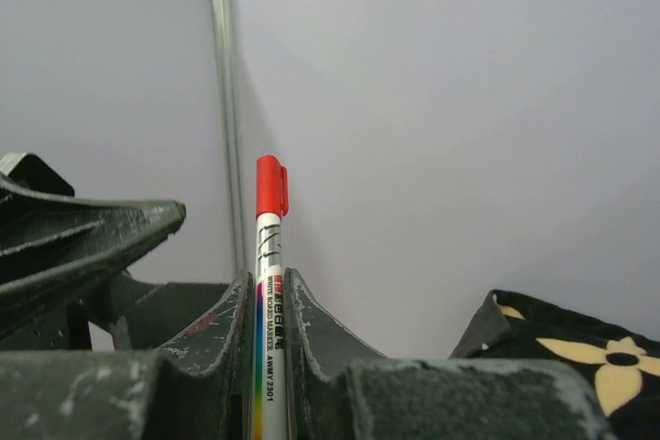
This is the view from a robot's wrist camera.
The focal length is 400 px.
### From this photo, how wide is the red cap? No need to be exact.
roughly 14 mm

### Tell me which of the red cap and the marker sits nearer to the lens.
The marker, by the look of it.

